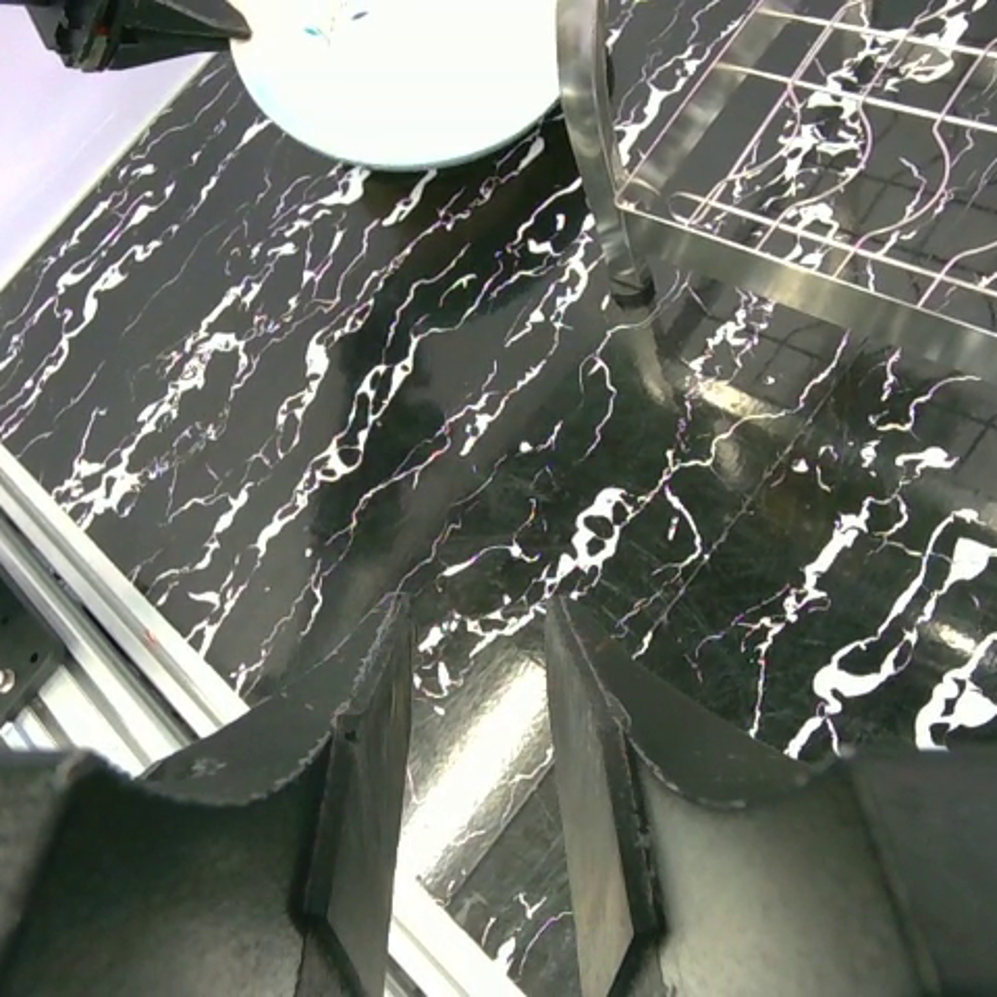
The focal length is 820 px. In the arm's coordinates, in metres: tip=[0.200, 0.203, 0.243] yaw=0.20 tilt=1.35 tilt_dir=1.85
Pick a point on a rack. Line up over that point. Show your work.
Rack: pixel (917, 177)
Going straight down, the gripper lands at: (668, 784)
Gap right in the picture: about 0.160 m
Gap up in the picture: about 0.289 m
Picture right, in the arm's axes = (cos(yaw), sin(yaw)) = (cos(0.20), sin(0.20)) = (0.980, 0.199)
Picture up, in the arm's axes = (-sin(yaw), cos(yaw)) = (-0.199, 0.980)
Move = gap right * picture right + gap up * picture up = 0.160 * (0.980, 0.199) + 0.289 * (-0.199, 0.980) = (0.099, 0.315) m
New position = tip + move = (0.200, 0.203) + (0.099, 0.315) = (0.299, 0.518) m
Length of the move = sqrt(0.099^2 + 0.315^2) = 0.330 m
Lined up before moving (within 0.02 m)? 0.330 >= 0.02, so no
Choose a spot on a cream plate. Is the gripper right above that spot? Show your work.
Cream plate: pixel (385, 84)
Going straight down, the gripper lands at: (668, 784)
Gap right in the picture: about -0.112 m
Gap up in the picture: about 0.388 m
Picture right, in the arm's axes = (cos(yaw), sin(yaw)) = (cos(0.20), sin(0.20)) = (0.980, 0.199)
Picture up, in the arm's axes = (-sin(yaw), cos(yaw)) = (-0.199, 0.980)
Move = gap right * picture right + gap up * picture up = -0.112 * (0.980, 0.199) + 0.388 * (-0.199, 0.980) = (-0.187, 0.358) m
New position = tip + move = (0.200, 0.203) + (-0.187, 0.358) = (0.013, 0.561) m
Length of the move = sqrt((-0.187)^2 + 0.358^2) = 0.404 m
Lined up (within 0.02 m)? 0.404 >= 0.02, so no
